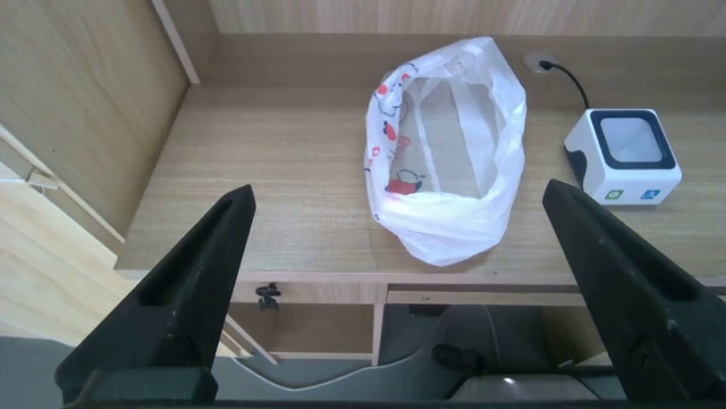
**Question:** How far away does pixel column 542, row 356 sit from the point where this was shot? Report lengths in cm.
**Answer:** 105.4 cm.

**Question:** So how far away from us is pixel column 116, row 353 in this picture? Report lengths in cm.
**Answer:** 7.1 cm.

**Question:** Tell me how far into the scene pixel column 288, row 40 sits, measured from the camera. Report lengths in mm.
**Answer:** 677 mm.

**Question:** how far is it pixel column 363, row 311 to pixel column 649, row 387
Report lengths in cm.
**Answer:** 95.7 cm.

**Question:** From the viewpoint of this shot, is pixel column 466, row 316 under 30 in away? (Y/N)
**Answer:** N.

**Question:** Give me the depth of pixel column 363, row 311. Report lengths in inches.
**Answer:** 39.8 in.

